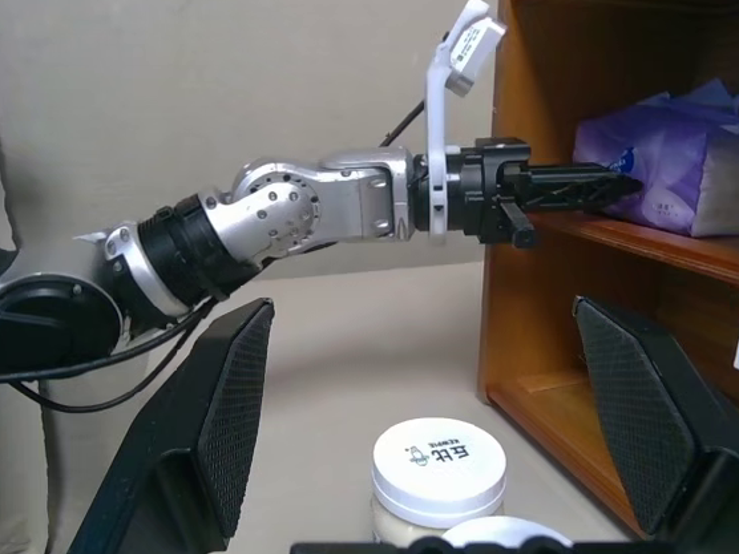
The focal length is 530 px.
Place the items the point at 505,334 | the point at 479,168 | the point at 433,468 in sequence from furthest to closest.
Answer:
the point at 505,334 > the point at 479,168 > the point at 433,468

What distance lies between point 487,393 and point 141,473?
14.74 inches

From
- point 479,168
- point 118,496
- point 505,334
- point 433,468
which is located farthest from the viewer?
point 505,334

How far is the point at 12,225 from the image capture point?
903 millimetres

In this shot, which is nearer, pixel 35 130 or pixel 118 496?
pixel 118 496

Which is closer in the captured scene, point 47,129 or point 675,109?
point 675,109

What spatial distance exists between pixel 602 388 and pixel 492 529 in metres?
0.12

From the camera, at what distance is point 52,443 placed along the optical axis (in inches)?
40.16

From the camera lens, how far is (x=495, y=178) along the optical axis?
305mm

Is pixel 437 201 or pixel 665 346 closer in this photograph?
pixel 665 346

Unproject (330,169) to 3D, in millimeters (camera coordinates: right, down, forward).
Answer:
(-24, -66, 324)

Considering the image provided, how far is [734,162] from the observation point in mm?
284

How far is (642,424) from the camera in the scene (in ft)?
0.26

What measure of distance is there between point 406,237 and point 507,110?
4.75 inches

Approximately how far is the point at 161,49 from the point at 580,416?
2.814 feet

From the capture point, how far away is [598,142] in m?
0.36

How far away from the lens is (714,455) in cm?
6.5

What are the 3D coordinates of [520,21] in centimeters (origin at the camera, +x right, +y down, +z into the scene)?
(10.0, -17.0, 34.6)

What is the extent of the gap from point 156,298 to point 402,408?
0.695ft

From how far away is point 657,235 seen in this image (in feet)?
0.95

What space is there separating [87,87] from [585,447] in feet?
3.00

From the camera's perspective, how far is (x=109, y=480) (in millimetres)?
64

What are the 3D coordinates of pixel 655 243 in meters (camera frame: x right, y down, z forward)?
(0.152, -0.018, 0.273)
